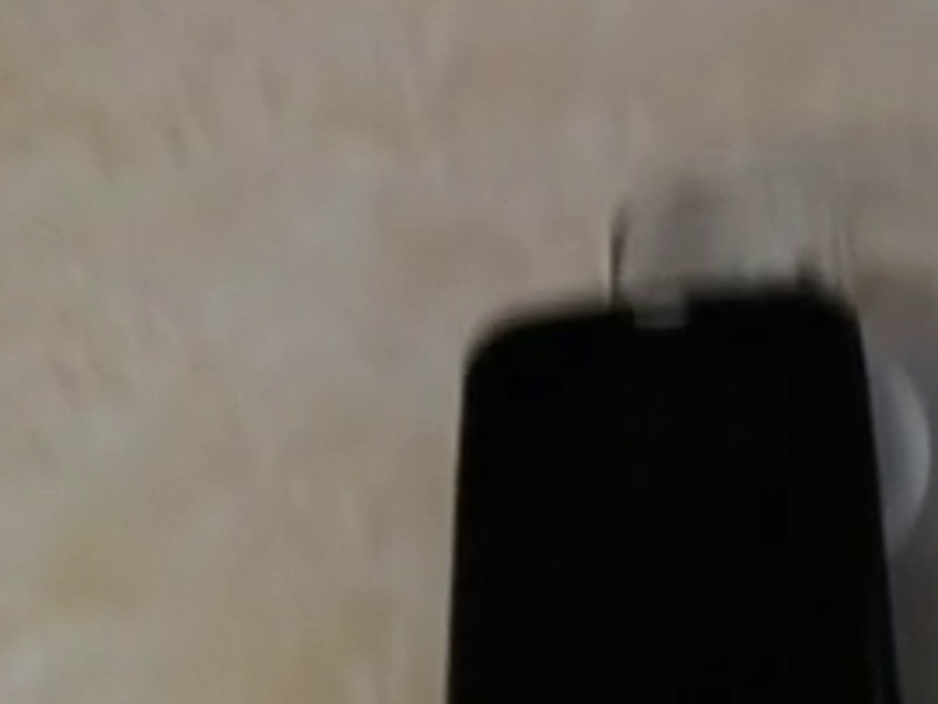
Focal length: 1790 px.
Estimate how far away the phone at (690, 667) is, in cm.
30.8
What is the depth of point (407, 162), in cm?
42.0
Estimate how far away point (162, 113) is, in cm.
45.0
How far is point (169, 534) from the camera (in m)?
0.372
